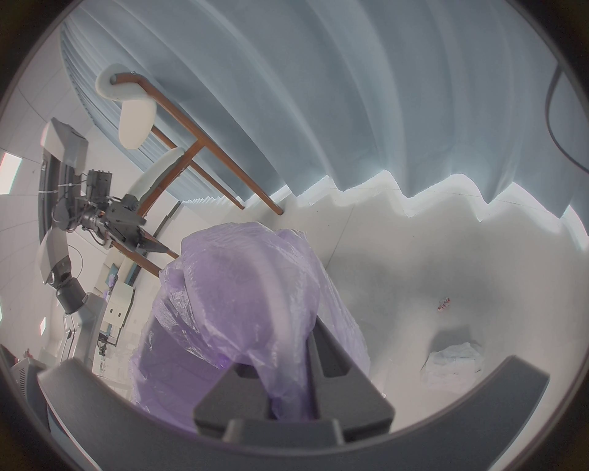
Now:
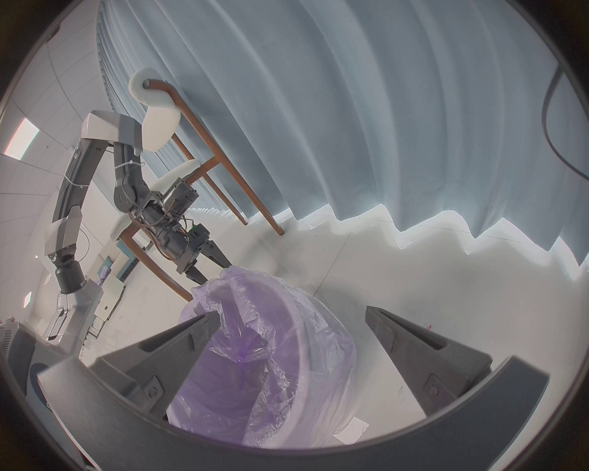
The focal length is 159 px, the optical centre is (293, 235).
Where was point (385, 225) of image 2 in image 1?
[391, 193]
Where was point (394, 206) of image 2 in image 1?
[400, 170]
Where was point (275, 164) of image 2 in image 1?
[264, 138]
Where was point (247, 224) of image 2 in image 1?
[244, 208]
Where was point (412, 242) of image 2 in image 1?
[421, 208]
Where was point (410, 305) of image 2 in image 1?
[425, 276]
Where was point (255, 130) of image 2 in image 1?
[238, 105]
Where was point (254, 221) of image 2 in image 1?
[251, 204]
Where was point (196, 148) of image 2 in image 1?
[179, 136]
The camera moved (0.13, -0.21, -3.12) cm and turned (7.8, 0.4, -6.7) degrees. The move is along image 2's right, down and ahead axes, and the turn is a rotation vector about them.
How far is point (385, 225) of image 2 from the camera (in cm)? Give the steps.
Match in image 1: (391, 193)
Lens distortion: too large to triangulate
Depth by eye: about 44.3 cm
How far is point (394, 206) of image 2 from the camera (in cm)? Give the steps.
Match in image 1: (400, 170)
Lens distortion: too large to triangulate
Depth by eye: about 35.3 cm
